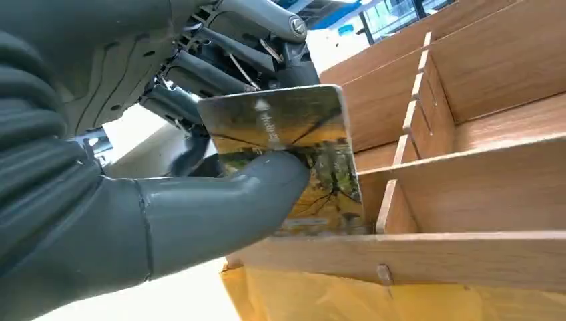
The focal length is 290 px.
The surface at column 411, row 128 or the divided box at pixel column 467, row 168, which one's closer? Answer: The divided box at pixel column 467, row 168
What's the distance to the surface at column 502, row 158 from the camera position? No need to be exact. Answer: 8 cm
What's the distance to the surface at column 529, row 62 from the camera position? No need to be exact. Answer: 14 cm
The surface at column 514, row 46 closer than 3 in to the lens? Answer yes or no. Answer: No
